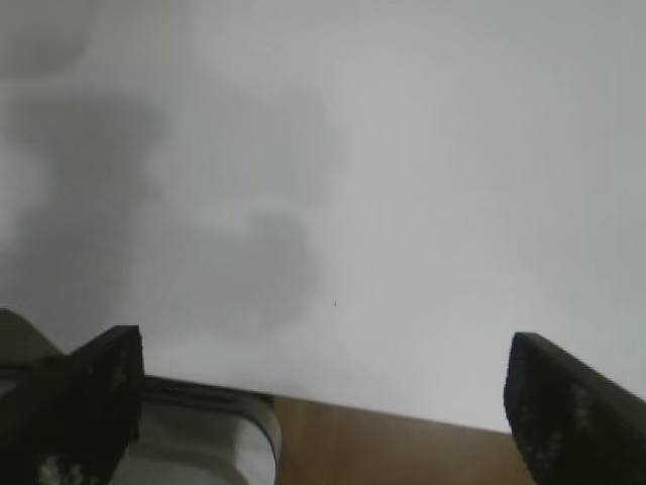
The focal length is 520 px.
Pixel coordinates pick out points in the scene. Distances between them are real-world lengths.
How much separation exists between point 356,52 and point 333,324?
16.5 cm

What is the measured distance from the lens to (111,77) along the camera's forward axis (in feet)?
1.022

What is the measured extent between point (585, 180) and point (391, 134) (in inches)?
4.65

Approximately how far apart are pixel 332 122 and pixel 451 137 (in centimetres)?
7.2

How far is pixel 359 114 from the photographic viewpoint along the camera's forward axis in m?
0.312

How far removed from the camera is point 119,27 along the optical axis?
1.038 feet

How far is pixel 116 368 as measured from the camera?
0.105 metres

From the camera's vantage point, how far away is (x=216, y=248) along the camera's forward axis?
29.7 cm

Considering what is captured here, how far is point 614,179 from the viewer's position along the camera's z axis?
1.015ft

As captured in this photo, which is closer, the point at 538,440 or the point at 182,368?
the point at 538,440

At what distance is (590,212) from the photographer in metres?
0.306

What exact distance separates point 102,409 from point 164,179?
0.716 ft

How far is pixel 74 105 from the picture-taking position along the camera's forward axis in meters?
0.309

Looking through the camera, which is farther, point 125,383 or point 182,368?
point 182,368

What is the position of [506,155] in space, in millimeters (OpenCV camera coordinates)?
(107, -45, 311)

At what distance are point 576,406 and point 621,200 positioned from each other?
255 millimetres

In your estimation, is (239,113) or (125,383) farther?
(239,113)

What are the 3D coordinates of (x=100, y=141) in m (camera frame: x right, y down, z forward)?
(-0.133, -0.051, 0.305)

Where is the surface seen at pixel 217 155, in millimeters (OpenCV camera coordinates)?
(-65, -44, 305)

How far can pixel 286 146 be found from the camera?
1.009 feet

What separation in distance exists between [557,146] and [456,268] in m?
0.097
